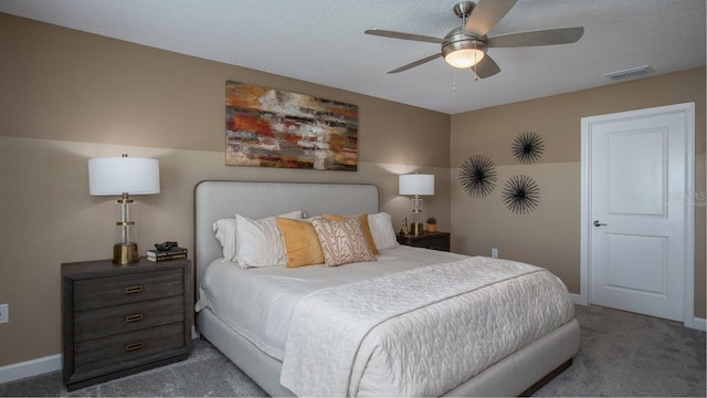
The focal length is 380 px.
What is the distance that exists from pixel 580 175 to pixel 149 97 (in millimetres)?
4345

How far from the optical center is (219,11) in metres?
2.39

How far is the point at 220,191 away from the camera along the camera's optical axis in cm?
321

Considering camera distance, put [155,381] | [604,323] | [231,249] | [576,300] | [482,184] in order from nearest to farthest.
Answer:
[155,381] < [231,249] < [604,323] < [576,300] < [482,184]

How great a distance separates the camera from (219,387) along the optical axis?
2.36 metres

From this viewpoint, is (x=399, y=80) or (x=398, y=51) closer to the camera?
(x=398, y=51)

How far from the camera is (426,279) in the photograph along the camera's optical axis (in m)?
2.35

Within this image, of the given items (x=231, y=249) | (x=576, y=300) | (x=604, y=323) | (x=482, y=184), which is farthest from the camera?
(x=482, y=184)

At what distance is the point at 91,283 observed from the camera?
2.36m

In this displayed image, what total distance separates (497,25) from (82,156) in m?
3.04

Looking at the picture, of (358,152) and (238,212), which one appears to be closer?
(238,212)

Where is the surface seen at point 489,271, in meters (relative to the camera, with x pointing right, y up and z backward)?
(0.93, -0.49, -2.57)

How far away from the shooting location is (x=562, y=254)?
14.3 feet

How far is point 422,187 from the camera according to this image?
14.6 feet

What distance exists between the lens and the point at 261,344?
2.21 metres

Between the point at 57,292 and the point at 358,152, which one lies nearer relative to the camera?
the point at 57,292

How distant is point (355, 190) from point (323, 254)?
1341 mm

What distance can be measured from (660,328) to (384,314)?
322 centimetres

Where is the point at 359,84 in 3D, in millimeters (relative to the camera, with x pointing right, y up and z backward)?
(64, 1213, -4000)

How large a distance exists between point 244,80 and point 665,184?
4126 mm

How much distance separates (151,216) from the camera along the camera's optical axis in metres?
2.99

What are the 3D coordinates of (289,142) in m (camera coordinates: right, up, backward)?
(-0.63, 0.56, -3.73)

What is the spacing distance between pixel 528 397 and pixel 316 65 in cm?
299
